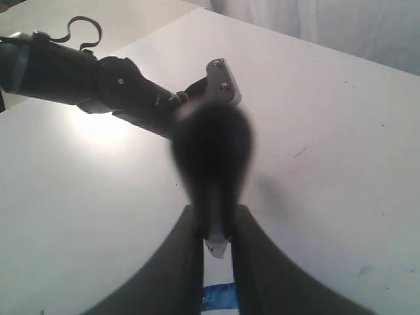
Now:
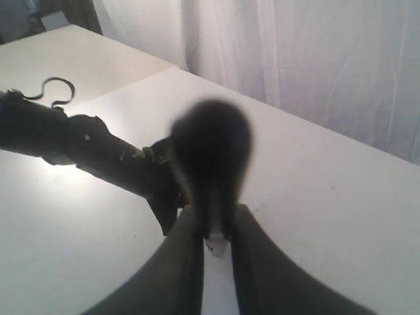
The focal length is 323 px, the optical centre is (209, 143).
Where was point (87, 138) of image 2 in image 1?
[121, 82]
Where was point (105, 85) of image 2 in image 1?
[130, 34]
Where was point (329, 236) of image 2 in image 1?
[381, 175]
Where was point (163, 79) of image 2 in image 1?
[189, 22]
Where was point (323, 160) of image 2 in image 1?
[371, 95]
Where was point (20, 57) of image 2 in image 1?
[43, 12]
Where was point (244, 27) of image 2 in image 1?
out of view
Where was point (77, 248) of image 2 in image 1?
[121, 195]
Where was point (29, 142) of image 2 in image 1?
[61, 88]
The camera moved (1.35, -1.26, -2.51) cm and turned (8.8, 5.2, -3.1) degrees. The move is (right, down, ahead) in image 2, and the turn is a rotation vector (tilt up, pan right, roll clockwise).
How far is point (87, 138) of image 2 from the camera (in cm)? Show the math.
Same point in image 1: (121, 82)
Lens distortion: small
With the camera's turn undone = (121, 82) rotated by (-8.8, -5.2, 3.1) degrees = (93, 126)
Parallax in y = 126 − 138 = -12 px
Pixels from centre = 126 − 143 = -17 px
Depth = (focal length × move down − pixels from centre × move ahead) / parallax = (323 × (-1.26) − (-17) × (-2.51)) / (-12) = (-406.98 − 42.67) / (-12) = -449.65 / (-12) = 37.5 cm
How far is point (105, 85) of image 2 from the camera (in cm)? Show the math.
Same point in image 1: (130, 34)
Lens distortion: small
With the camera's turn undone = (130, 34) rotated by (-8.8, -5.2, 3.1) degrees = (107, 80)
Parallax in y = 80 − 85 = -5 px, too small to triangulate
Depth by eye ≈ 118.7 cm
